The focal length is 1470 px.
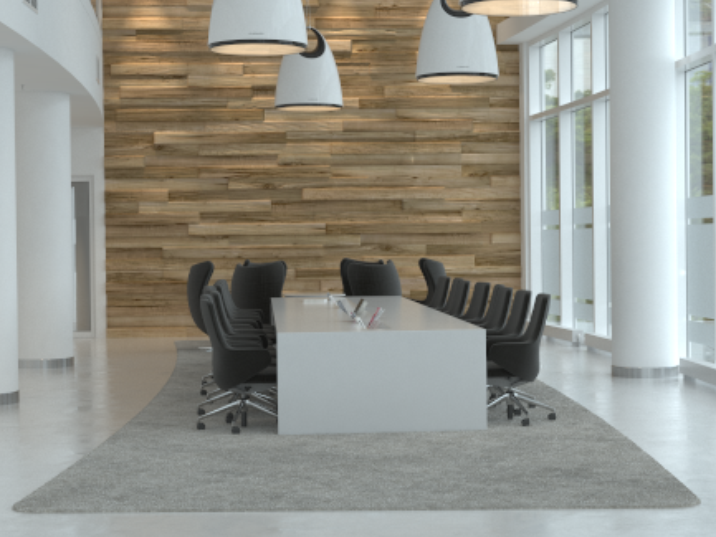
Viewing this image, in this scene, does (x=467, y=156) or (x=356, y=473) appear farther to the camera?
(x=467, y=156)

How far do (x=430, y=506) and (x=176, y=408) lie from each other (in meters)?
4.97

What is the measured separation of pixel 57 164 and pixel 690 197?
697 cm

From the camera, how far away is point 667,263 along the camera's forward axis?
14429 millimetres

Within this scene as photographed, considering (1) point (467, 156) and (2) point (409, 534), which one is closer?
(2) point (409, 534)

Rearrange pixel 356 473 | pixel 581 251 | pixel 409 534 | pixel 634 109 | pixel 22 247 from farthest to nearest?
pixel 581 251 → pixel 22 247 → pixel 634 109 → pixel 356 473 → pixel 409 534

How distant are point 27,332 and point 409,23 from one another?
8106 millimetres

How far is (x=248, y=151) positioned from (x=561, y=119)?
473 centimetres

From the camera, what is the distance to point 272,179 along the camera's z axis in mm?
21673

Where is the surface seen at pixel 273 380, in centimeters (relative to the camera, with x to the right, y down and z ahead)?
(-61, 81, 1065)

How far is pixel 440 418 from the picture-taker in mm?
10537

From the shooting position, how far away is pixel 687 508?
24.5 ft

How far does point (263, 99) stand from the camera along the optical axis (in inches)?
853

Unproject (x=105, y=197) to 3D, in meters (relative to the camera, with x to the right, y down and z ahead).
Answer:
(-3.70, -1.04, 21.61)

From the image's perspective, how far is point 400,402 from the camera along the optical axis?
10514 millimetres

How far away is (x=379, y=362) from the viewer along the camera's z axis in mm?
10500

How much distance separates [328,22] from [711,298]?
9146mm

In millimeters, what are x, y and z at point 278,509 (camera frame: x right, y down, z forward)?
(-407, 1243, 7576)

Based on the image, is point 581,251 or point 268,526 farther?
point 581,251

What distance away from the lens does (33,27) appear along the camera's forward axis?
1261cm

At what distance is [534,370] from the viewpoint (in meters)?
10.9

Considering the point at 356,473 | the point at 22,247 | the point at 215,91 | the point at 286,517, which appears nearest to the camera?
the point at 286,517

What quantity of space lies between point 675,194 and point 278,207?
27.5ft
